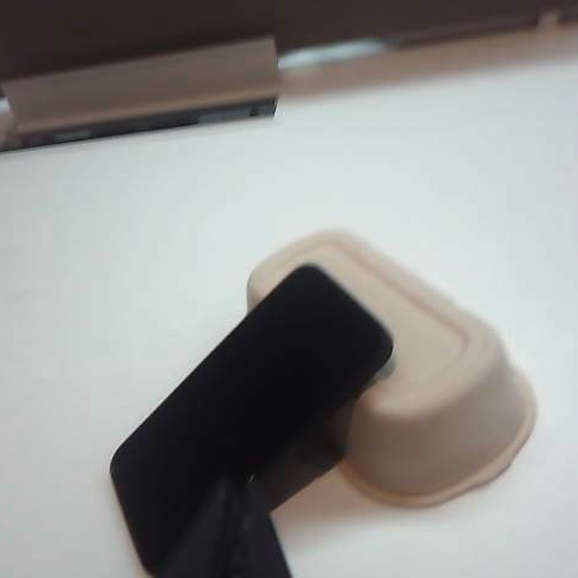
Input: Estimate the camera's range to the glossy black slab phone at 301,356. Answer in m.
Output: 0.273 meters
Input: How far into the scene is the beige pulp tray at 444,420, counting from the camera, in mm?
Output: 251 millimeters
